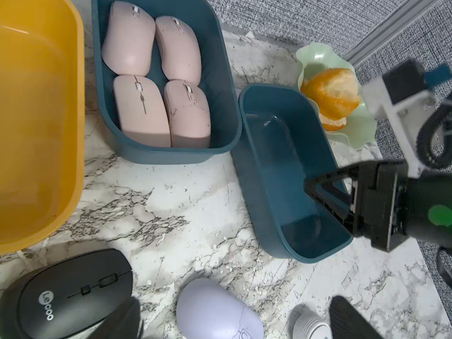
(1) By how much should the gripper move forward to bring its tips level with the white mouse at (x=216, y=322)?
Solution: 0.091 m.
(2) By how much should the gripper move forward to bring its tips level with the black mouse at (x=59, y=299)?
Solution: 0.065 m.
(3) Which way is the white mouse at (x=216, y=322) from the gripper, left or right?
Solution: Left.
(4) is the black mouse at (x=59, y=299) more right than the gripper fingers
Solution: No.
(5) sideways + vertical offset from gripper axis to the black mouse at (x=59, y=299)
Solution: Left 0.133 m, down 0.084 m.
